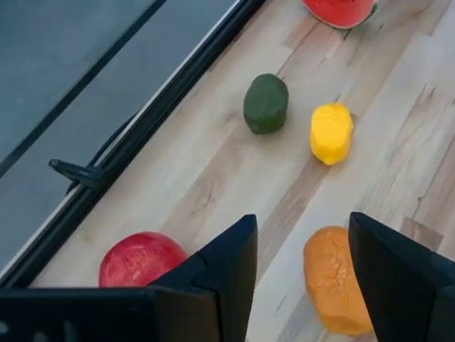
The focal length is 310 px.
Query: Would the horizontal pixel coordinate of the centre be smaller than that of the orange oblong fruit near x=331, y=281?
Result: Yes.
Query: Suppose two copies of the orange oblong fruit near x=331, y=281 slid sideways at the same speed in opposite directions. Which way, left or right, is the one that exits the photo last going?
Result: Left.
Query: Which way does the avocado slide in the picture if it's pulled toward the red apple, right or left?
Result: Left.
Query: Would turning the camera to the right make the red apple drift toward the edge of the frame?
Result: Yes.
